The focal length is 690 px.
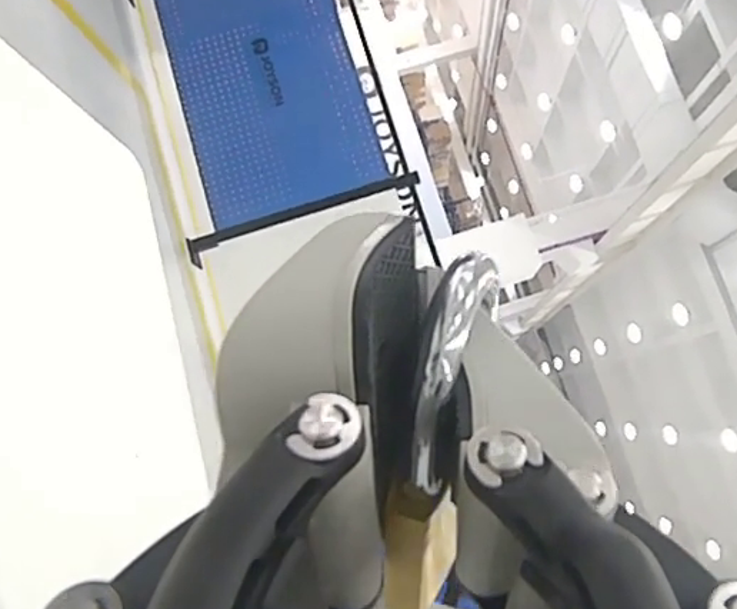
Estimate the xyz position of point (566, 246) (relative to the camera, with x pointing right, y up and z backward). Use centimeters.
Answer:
(191.5, 56.0, -647.0)

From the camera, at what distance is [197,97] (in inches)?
136.45

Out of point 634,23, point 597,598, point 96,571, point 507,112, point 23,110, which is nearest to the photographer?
point 597,598

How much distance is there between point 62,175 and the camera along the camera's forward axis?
54.6cm

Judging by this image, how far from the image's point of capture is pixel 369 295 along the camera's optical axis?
11.2 centimetres

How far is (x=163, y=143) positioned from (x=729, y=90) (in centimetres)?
418.7

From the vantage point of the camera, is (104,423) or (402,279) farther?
(104,423)

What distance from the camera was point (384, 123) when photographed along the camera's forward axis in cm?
342.0

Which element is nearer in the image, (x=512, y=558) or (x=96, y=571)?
(x=512, y=558)

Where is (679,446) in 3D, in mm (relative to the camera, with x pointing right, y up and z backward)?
(3092, -1421, -6569)

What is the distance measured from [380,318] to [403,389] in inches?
0.57

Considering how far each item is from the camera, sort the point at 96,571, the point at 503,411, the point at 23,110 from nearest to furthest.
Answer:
the point at 503,411 → the point at 96,571 → the point at 23,110

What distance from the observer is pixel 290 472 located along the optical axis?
0.09 meters

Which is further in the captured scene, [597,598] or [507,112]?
[507,112]

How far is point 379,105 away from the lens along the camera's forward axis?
135.68 inches

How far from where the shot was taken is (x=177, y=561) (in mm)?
79

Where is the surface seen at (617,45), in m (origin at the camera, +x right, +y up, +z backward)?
(2.154, 2.247, -5.661)

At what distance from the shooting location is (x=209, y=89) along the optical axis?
3.46m

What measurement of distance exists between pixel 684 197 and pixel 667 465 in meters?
2.69

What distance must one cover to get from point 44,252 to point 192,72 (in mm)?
3258

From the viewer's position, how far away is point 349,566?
10.0 centimetres
